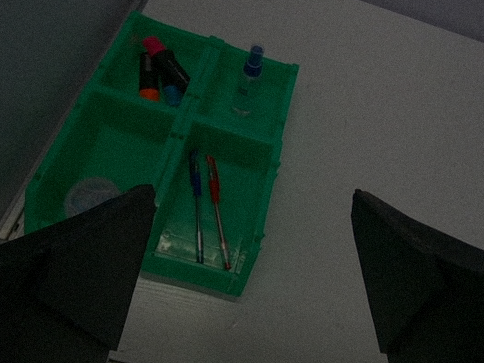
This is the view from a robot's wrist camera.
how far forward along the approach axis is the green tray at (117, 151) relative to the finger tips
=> 22 centimetres.
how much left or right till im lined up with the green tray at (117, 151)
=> Left: 19 centimetres.
